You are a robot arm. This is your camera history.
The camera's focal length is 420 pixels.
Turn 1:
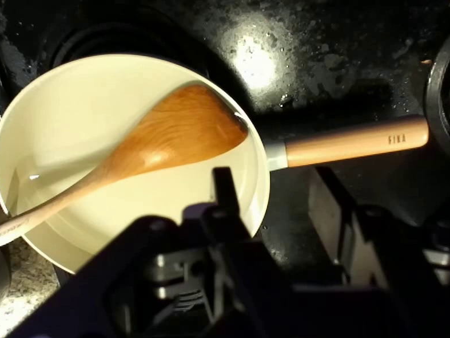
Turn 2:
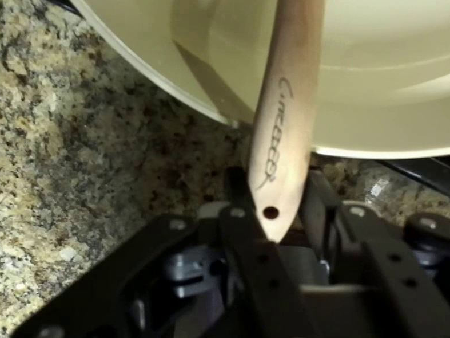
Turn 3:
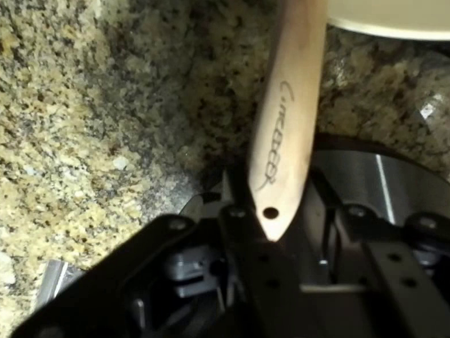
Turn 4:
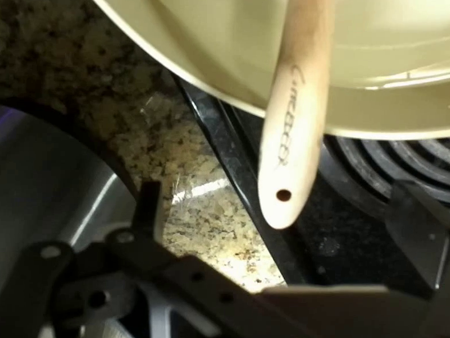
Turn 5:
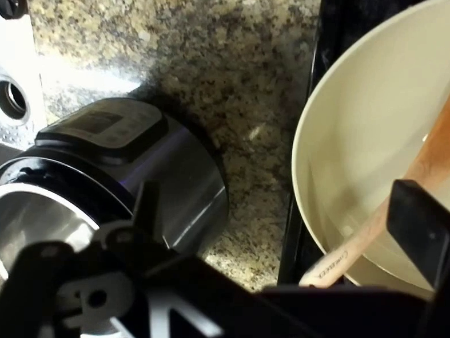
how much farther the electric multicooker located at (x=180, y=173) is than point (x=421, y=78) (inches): 4.3
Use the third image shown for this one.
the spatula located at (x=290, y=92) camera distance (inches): 5.7
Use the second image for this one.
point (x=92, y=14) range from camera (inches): 5.7
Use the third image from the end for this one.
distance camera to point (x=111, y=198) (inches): 16.0
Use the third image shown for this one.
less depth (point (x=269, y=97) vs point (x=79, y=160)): point (x=269, y=97)
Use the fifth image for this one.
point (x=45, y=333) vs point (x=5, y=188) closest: point (x=45, y=333)
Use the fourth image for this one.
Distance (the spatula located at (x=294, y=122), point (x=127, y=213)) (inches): 6.9
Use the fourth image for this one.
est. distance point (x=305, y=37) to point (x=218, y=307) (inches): 4.1
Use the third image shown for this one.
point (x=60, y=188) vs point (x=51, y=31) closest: point (x=51, y=31)
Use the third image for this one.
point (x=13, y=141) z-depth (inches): 14.6
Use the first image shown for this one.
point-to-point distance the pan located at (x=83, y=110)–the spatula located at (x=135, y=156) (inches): 2.9
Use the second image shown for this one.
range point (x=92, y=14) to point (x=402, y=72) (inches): 5.5
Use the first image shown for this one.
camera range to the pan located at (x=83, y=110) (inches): 17.0
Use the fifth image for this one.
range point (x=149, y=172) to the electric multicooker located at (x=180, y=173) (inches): 1.7
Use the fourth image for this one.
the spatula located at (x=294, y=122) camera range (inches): 5.9
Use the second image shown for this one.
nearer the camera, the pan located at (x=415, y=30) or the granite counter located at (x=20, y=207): pan
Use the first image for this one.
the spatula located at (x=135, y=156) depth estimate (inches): 17.4
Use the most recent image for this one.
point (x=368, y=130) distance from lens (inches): 14.8
